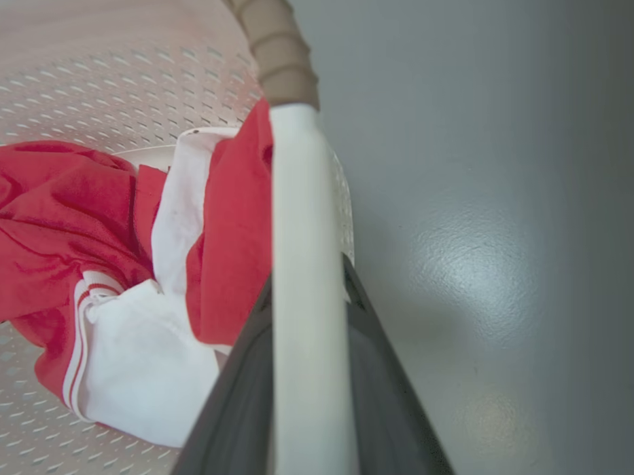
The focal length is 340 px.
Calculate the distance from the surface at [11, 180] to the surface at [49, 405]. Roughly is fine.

132 mm

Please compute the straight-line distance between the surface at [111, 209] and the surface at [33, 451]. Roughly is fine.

142 mm

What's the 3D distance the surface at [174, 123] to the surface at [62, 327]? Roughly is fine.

126 mm

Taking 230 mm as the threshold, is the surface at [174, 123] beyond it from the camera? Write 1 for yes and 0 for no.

0

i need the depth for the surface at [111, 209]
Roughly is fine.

174 mm

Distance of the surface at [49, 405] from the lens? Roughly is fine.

186 mm

